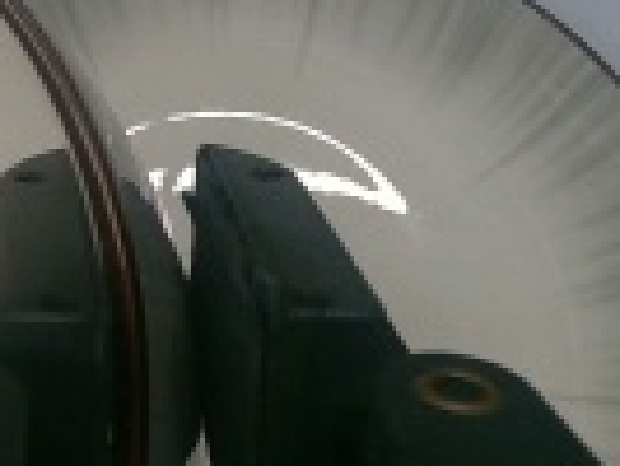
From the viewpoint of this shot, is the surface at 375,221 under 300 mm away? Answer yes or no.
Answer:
yes
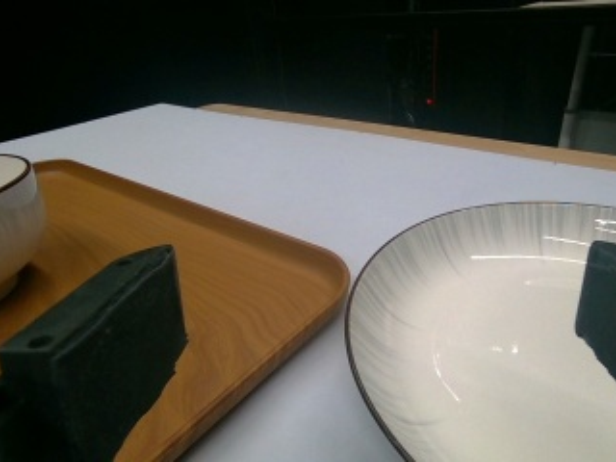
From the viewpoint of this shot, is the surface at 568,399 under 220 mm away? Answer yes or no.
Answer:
yes
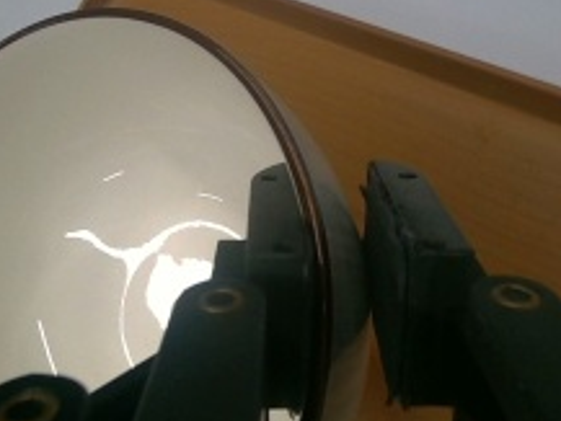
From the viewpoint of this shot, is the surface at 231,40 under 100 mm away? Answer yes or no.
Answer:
no
